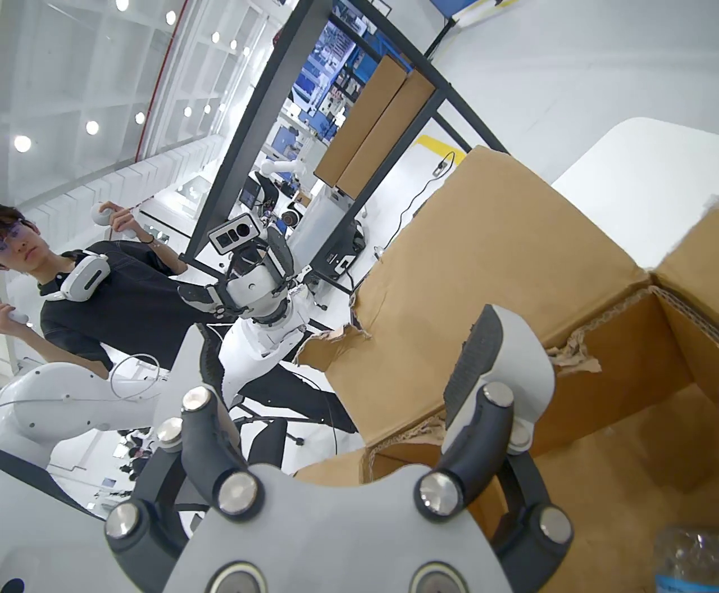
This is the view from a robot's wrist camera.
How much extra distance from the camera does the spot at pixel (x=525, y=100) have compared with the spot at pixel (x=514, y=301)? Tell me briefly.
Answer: Around 1.315 meters, I think.
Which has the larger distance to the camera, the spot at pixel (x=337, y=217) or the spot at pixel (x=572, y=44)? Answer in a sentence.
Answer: The spot at pixel (x=572, y=44) sits farther back.
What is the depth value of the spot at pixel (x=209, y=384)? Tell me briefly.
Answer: Maybe 0.088 meters.
